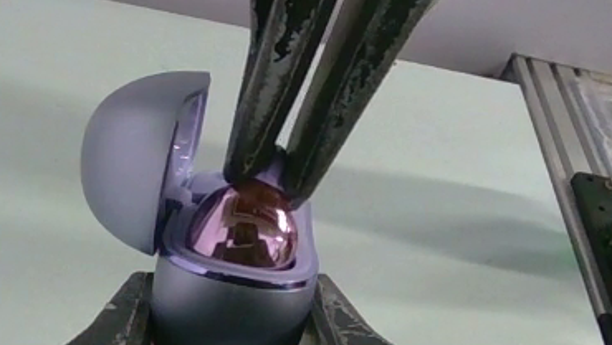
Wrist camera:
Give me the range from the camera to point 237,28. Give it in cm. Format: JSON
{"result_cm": 76.5}
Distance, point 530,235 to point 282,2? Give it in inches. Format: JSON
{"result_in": 21.9}
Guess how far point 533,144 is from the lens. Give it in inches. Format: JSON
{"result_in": 28.7}
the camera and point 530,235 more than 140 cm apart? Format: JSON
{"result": false}
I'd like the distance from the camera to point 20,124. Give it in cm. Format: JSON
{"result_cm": 57.5}
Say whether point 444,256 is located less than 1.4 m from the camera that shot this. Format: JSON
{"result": true}
